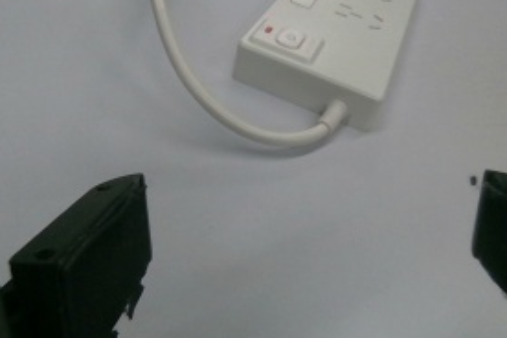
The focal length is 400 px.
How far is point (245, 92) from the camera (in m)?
0.232
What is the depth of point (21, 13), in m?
0.242
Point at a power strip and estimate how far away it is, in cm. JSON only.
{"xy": [320, 45], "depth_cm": 23.0}
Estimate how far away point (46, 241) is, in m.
0.067
